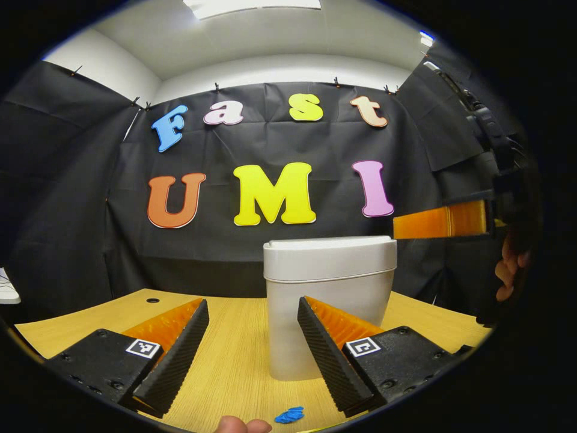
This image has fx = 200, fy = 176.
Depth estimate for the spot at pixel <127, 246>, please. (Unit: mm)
I'd say 645 mm.
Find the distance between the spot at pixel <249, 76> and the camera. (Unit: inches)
Its depth is about 37.7 in.
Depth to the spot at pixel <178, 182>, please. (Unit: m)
0.757 m from the camera.
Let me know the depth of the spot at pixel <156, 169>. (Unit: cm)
Maybe 75.7 cm.
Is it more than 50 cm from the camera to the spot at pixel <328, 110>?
yes
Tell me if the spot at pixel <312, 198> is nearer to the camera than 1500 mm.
yes
